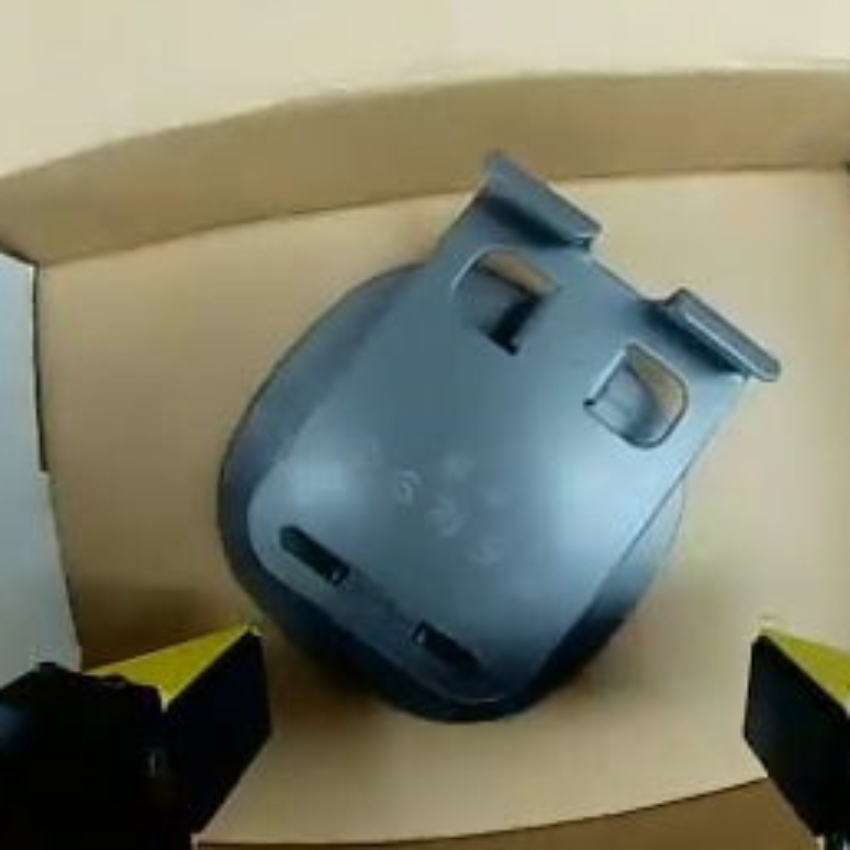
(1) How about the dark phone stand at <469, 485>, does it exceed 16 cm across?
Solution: Nope
